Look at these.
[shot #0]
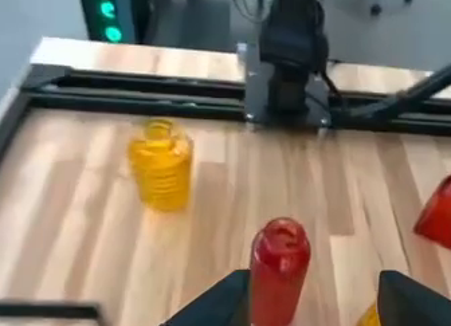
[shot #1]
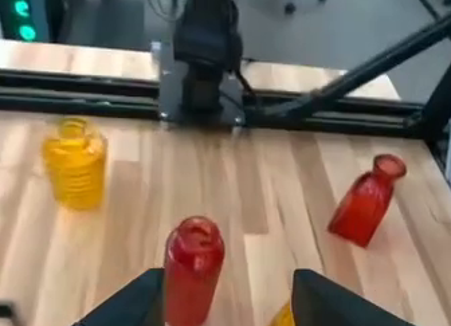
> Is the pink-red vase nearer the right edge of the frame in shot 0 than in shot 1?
yes
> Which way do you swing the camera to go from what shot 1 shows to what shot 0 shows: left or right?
left
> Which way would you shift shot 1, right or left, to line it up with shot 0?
right
